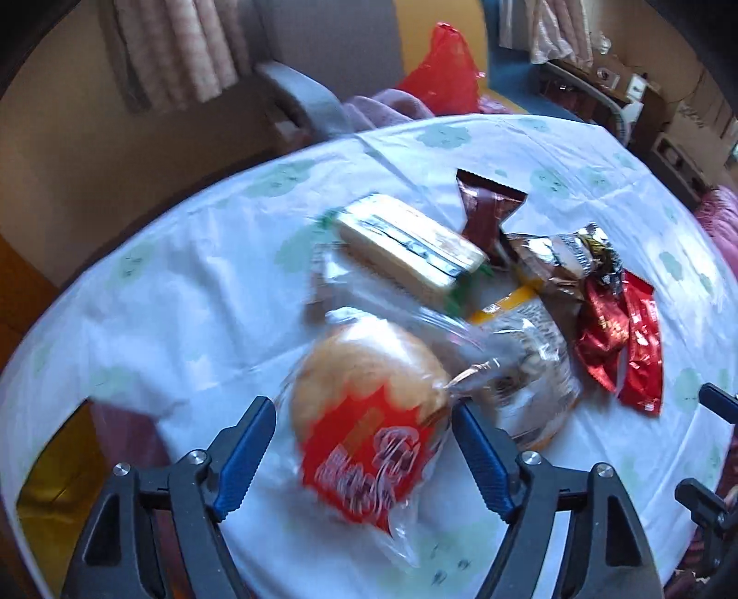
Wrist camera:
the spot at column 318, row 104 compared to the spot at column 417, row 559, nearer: the spot at column 417, row 559
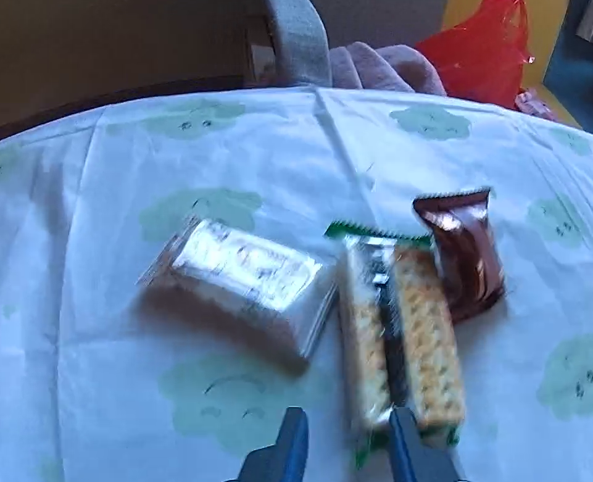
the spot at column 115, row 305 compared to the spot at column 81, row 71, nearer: the spot at column 115, row 305
